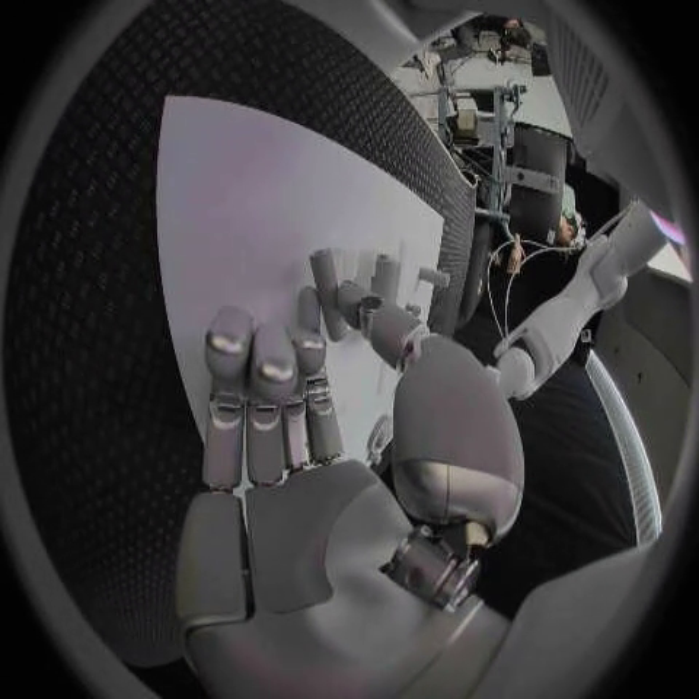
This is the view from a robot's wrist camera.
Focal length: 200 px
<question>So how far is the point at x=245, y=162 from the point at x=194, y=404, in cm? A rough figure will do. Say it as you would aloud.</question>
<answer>twelve centimetres</answer>
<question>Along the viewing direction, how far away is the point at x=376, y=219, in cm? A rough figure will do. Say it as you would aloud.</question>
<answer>seventeen centimetres</answer>
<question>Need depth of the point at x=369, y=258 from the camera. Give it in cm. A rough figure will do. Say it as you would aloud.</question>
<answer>eighteen centimetres</answer>
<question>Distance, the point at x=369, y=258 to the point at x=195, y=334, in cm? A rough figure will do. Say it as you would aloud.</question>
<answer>fifteen centimetres</answer>
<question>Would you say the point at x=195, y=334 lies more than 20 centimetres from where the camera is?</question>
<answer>no</answer>
